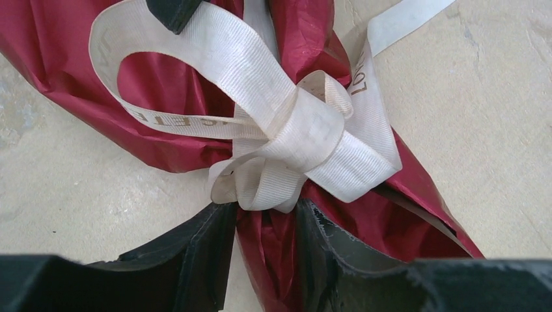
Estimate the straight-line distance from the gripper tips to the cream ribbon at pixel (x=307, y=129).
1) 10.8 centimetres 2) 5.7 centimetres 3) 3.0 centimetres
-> 2
